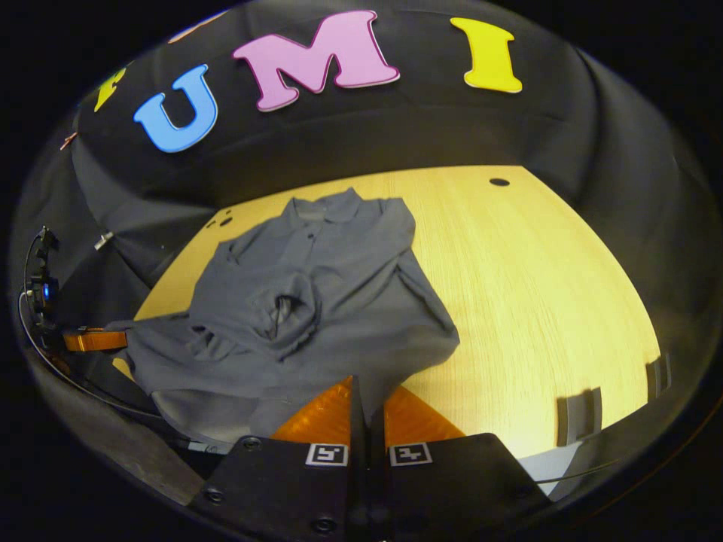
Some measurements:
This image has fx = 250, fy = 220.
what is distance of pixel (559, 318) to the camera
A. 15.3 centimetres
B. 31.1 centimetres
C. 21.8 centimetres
C
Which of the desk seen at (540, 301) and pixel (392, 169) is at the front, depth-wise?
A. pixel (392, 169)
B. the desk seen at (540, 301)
B
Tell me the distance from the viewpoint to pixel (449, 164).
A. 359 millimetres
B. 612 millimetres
B
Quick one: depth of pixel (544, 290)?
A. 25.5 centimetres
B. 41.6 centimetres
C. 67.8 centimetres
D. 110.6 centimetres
A
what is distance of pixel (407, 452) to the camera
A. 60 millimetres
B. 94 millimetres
A
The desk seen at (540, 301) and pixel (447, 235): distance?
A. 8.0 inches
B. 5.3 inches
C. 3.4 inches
A
